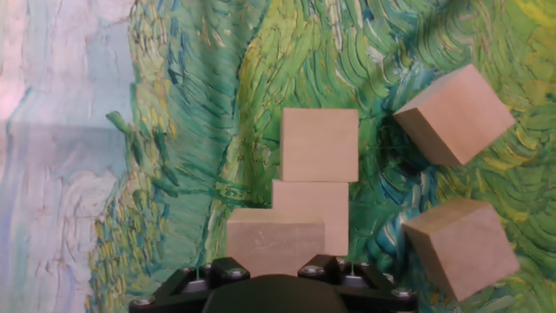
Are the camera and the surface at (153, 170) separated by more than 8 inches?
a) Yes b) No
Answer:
a
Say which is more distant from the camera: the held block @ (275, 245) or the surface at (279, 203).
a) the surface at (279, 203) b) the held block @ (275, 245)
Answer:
a
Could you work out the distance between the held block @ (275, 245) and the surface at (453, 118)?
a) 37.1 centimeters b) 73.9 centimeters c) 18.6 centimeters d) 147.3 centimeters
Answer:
c
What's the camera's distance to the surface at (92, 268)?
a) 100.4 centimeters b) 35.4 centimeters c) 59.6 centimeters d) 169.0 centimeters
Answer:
b
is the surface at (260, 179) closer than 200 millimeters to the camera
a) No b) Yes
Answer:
a
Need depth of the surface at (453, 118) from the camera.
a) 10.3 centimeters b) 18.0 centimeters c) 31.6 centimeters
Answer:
c
